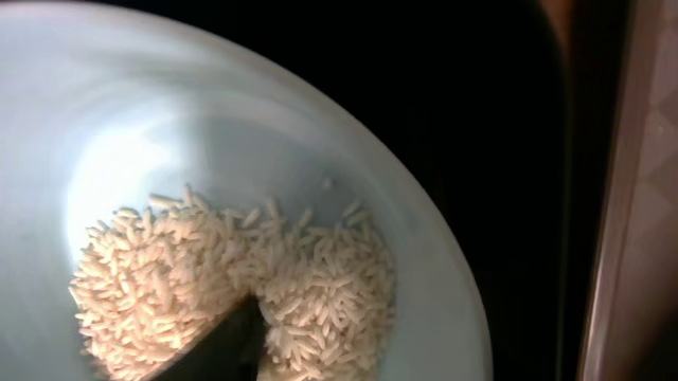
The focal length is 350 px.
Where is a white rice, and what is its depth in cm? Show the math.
Location: (175, 264)
Endpoints: (71, 283), (393, 283)
Size in pixels = 393 - 71 = 322 px
Actual size ≈ 8.5 cm
Distance = focal length · actual size / size in pixels = 350 · 8.5 / 322 = 9.2 cm
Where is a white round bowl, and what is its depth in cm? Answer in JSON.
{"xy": [146, 107], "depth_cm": 8.1}
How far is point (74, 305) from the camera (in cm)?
9.1
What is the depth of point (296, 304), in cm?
8.6
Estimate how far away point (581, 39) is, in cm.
7.5
